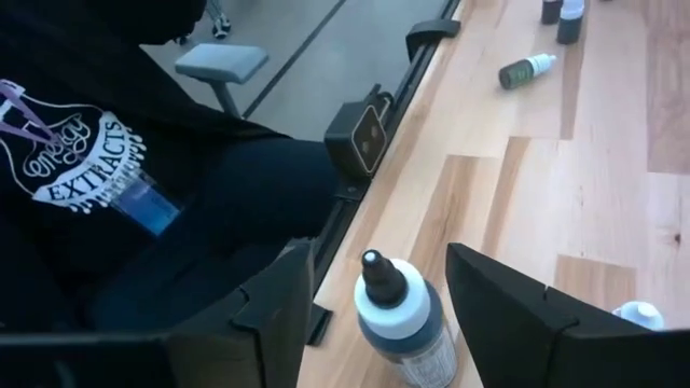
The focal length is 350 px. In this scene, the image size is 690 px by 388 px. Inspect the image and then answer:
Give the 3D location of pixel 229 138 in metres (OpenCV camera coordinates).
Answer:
(-0.247, -0.122, 0.741)

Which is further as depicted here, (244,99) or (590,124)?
(244,99)

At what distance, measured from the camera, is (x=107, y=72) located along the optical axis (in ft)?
1.853

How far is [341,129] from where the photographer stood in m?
0.268

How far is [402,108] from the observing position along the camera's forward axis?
0.347 meters

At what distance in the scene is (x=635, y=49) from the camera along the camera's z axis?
29.9cm

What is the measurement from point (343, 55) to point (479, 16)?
1901 millimetres

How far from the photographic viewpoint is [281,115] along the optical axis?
6.471 ft

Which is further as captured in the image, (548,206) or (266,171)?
(266,171)

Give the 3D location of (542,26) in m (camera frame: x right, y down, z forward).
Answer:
(0.204, -0.176, 0.360)

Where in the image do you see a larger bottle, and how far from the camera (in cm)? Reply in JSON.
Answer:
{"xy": [401, 316], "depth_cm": 12.2}

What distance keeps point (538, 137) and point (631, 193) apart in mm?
74

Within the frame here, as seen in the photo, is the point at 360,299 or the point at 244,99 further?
the point at 244,99

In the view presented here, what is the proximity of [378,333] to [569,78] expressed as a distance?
0.294 m

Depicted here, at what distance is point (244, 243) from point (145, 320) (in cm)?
21.3

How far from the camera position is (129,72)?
59.6 cm

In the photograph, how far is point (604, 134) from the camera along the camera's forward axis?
0.255 m

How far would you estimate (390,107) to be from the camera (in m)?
0.351
